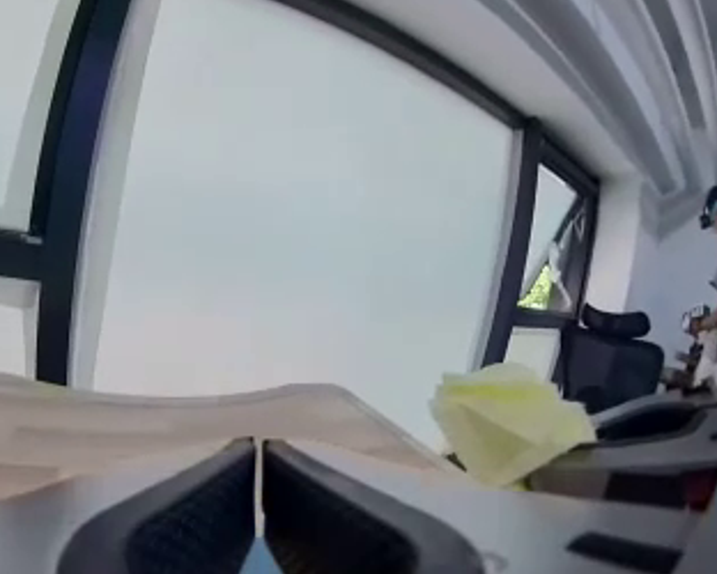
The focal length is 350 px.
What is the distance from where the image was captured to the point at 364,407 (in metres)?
0.646

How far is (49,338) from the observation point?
22.09 inches

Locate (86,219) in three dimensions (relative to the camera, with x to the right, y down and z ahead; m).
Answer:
(-0.596, -0.152, 0.606)

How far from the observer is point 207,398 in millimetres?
515

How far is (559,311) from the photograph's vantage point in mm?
1990

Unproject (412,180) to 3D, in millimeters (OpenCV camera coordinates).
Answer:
(198, -371, 1225)

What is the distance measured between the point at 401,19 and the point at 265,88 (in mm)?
514

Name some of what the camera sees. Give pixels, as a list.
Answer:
- cloth [511,423]
- hairline slit [260,487]

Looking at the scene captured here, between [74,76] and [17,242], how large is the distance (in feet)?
1.293

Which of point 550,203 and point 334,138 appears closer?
point 334,138

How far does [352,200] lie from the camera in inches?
42.90

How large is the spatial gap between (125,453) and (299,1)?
1.158 metres

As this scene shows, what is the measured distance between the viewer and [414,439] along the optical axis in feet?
1.844

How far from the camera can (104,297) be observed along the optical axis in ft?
2.326

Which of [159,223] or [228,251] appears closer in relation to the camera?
[159,223]

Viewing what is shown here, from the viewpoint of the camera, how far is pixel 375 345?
4.121 feet

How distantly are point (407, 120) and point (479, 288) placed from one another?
76.5cm

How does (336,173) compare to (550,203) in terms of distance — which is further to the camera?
(550,203)
